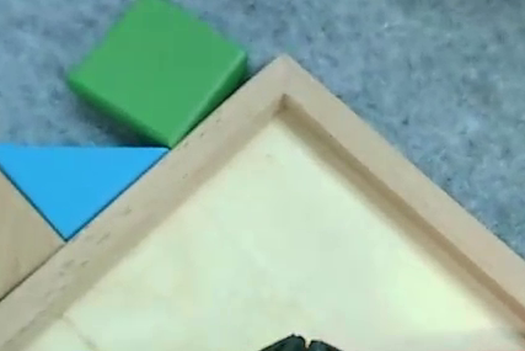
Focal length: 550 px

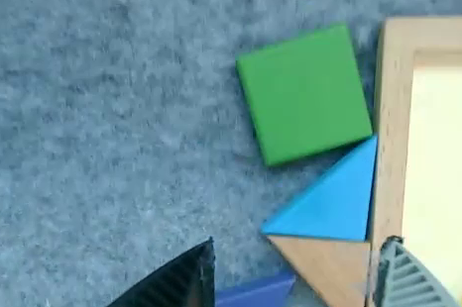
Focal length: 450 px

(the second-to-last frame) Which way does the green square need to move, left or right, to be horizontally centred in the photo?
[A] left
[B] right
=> B
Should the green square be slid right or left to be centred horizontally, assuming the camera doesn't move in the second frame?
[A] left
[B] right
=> A
